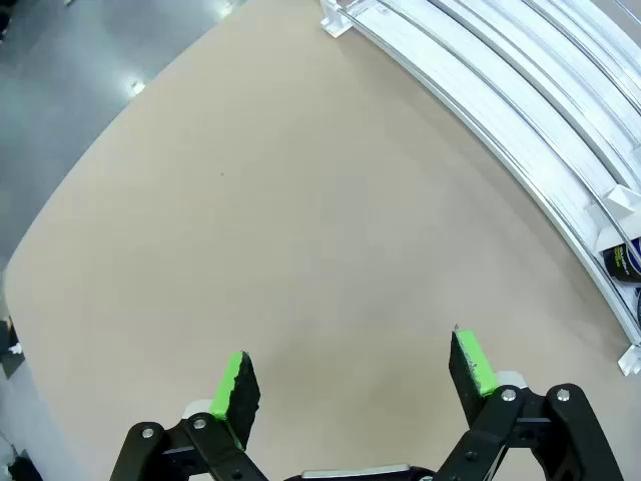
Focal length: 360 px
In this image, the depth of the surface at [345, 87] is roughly 26.2 centimeters.
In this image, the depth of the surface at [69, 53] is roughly 165.3 centimeters.
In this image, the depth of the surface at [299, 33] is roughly 27.7 centimeters.
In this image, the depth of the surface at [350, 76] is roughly 26.2 centimeters.
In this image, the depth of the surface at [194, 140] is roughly 28.5 centimeters.
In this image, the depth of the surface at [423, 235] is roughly 23.9 centimeters.
